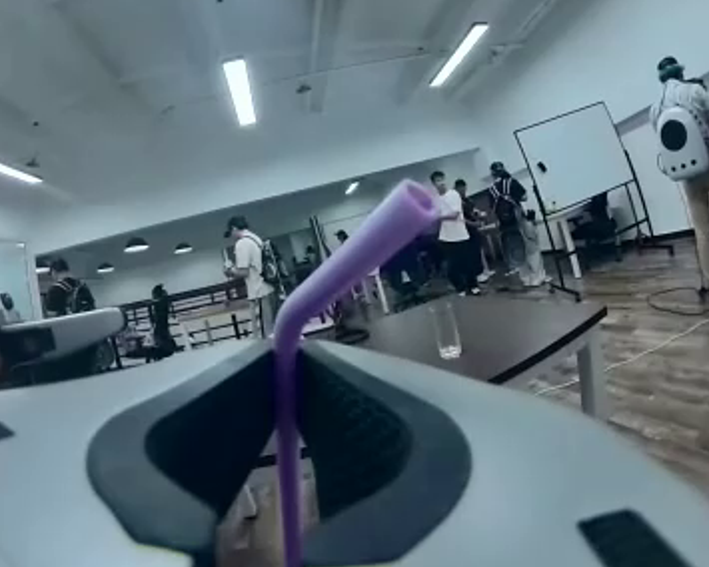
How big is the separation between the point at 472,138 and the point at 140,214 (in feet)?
19.866

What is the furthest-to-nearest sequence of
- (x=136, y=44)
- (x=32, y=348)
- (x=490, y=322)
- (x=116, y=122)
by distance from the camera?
(x=116, y=122) > (x=136, y=44) > (x=490, y=322) > (x=32, y=348)

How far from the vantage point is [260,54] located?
9.222ft

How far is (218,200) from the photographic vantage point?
14.121ft

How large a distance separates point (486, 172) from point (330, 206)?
9.912 ft

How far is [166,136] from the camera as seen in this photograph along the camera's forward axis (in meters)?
3.901

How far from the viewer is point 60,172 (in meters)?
3.408

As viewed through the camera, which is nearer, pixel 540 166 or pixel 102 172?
pixel 540 166

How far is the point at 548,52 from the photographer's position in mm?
3071

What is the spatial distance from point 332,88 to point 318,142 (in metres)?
0.936

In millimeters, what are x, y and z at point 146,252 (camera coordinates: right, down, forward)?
(-3811, -404, 4778)

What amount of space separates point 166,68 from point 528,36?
4.952m

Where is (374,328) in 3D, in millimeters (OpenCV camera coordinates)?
(85, 191, 1327)

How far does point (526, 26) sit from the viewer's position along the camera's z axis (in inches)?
113.03

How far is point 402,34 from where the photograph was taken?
10.113 ft

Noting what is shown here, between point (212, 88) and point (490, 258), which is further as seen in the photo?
point (490, 258)

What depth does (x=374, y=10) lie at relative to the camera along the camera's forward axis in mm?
2528
